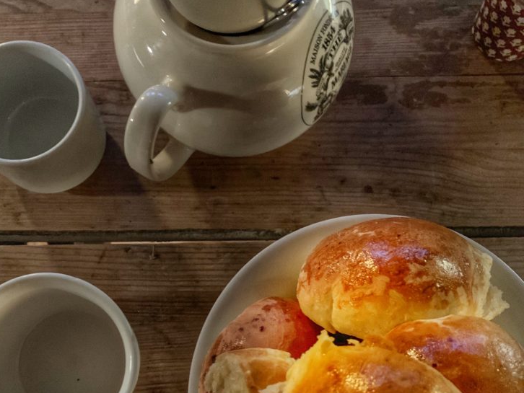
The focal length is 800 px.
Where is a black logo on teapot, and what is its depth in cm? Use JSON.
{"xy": [326, 62], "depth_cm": 39.1}
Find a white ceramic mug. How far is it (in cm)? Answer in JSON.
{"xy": [47, 368], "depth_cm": 46.2}
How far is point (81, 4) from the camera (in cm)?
50.9
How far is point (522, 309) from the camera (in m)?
0.430
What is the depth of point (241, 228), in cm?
48.5
